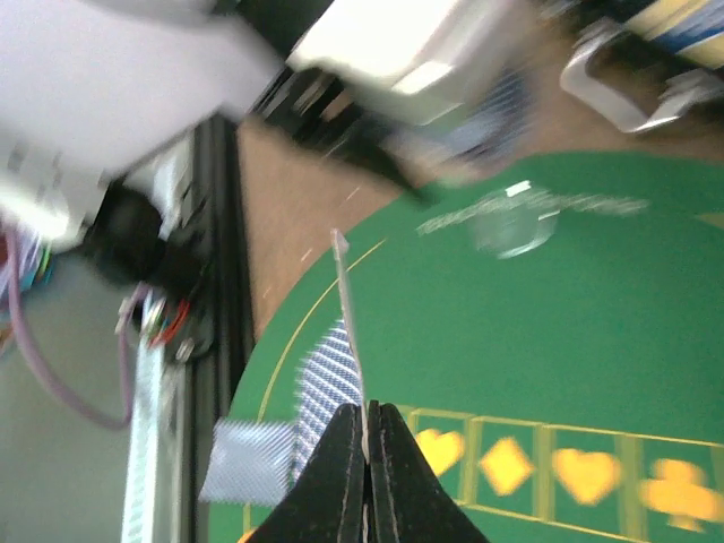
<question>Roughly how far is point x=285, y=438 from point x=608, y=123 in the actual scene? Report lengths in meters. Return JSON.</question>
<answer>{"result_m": 0.362}</answer>
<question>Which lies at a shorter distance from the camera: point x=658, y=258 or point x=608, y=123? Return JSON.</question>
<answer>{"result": "point x=658, y=258"}</answer>
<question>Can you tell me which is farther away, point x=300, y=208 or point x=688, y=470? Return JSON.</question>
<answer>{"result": "point x=300, y=208"}</answer>
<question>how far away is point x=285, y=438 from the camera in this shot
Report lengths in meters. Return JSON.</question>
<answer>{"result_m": 0.355}</answer>
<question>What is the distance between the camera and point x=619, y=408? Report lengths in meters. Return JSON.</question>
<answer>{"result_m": 0.262}</answer>
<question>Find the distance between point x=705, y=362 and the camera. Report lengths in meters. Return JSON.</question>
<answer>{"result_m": 0.252}</answer>
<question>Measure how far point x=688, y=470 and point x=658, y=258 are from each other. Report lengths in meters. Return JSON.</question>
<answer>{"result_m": 0.129}</answer>
